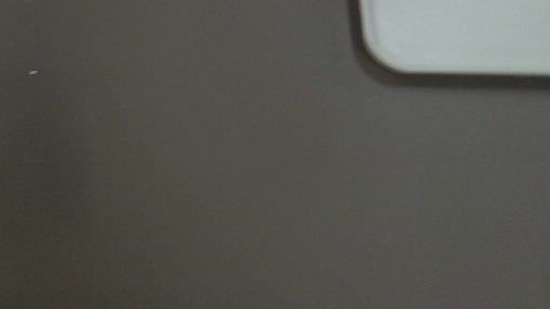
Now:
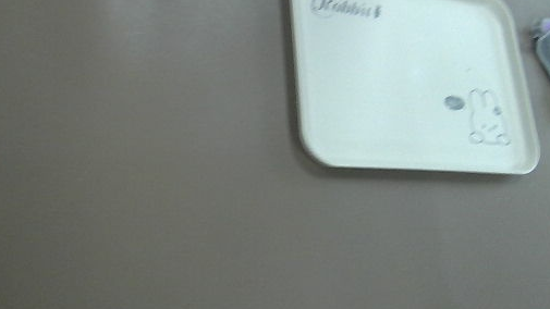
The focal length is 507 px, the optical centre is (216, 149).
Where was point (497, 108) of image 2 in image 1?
out of view
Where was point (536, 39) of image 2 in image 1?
out of view
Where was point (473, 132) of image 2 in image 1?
out of view
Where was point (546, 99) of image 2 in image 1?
out of view
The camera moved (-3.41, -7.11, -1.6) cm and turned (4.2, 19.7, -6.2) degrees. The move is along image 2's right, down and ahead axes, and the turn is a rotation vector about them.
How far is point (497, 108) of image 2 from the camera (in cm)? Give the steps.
Same point in image 1: out of view, so can't triangulate
Depth by eye ≈ 57.8 cm
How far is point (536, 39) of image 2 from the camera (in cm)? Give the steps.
Same point in image 1: out of view, so can't triangulate
Depth by eye ≈ 63.5 cm
